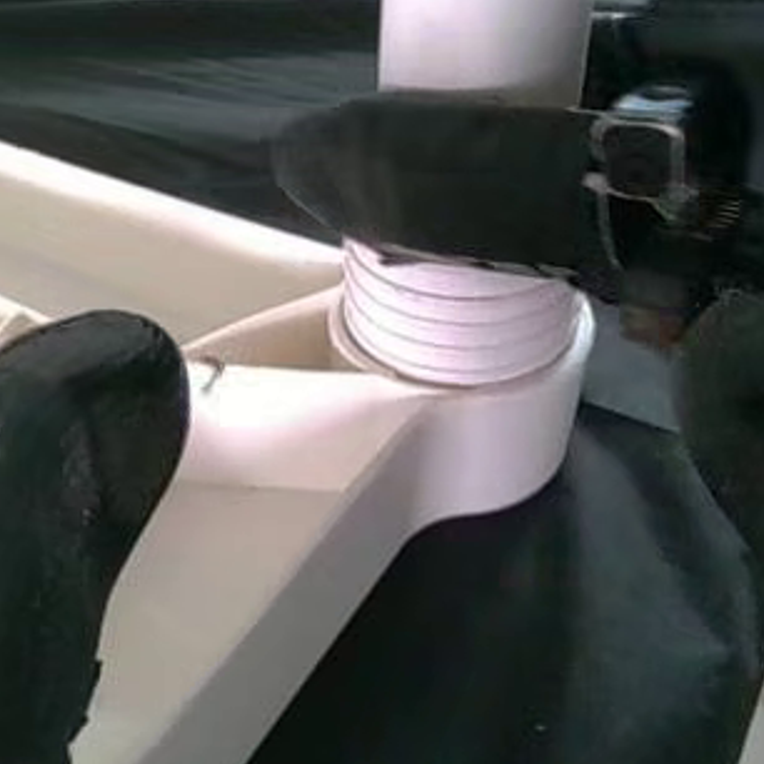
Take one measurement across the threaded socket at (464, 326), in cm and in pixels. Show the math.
Real size ~ 4.8 cm
Edges: (342, 304), (568, 346)
Size in the image = sqrt((568 - 342)**2 + (346 - 304)**2) = 230 px
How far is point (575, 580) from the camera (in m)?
0.224
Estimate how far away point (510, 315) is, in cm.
19.2
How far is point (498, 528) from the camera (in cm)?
23.6
